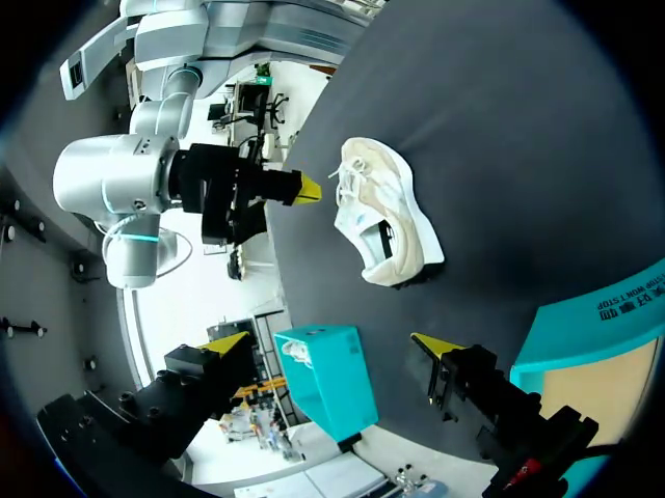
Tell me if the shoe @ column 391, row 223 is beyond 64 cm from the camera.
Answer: No
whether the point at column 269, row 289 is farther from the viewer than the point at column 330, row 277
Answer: Yes
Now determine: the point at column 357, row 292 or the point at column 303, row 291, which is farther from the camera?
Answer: The point at column 303, row 291
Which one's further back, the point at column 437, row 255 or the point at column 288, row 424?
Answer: The point at column 288, row 424
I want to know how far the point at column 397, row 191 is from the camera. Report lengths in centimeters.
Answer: About 31.0 cm
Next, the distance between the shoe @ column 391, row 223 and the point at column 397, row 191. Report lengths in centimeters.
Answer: About 6.0 cm
